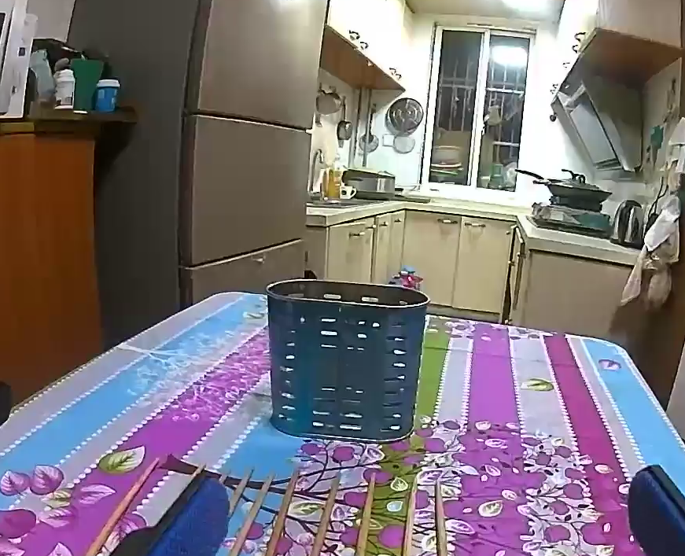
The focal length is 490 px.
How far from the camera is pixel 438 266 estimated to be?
338.8 cm

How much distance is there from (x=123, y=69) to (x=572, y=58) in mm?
2010

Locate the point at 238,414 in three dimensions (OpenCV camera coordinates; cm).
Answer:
(-11.7, 14.4, 50.6)

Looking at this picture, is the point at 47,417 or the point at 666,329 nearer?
the point at 47,417

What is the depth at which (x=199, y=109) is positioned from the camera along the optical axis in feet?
3.37

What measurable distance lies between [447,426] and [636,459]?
21.1cm

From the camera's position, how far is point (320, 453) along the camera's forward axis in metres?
0.44

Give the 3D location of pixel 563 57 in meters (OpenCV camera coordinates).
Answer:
(1.199, -1.330, 2.380)

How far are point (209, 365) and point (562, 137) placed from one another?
3.45 meters

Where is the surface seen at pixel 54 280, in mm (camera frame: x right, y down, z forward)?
(-675, -18, 982)

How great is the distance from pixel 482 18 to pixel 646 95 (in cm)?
187.2

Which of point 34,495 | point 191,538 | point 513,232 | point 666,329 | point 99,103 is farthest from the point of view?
point 513,232

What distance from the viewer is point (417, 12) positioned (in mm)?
3465

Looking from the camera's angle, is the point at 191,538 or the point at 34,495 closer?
the point at 191,538

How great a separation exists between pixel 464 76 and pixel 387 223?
1623 millimetres

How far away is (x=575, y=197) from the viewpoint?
86.77 inches

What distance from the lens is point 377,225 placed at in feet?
8.99

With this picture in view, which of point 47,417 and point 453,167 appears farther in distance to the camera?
point 453,167

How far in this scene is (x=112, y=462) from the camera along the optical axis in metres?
0.40

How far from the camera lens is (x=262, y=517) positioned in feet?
1.13

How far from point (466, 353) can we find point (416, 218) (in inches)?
108.65

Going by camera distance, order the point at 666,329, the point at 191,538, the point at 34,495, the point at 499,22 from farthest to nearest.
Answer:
the point at 499,22 → the point at 666,329 → the point at 34,495 → the point at 191,538

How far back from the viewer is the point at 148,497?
0.36m
